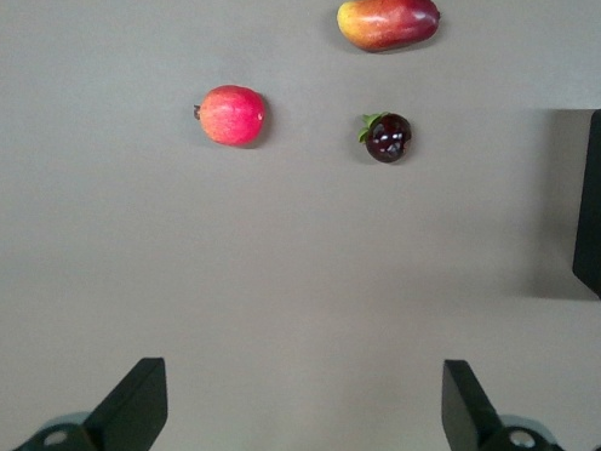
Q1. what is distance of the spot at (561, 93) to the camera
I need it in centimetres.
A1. Looks like 57.5 centimetres.

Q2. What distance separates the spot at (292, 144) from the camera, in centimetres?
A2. Maybe 62.9 centimetres.

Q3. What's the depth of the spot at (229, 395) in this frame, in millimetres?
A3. It's about 705 millimetres away.

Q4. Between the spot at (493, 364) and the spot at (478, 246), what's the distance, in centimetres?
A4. Straight line: 17.0 centimetres.

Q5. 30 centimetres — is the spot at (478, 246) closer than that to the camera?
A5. no

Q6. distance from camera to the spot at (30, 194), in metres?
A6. Close to 0.689 metres.

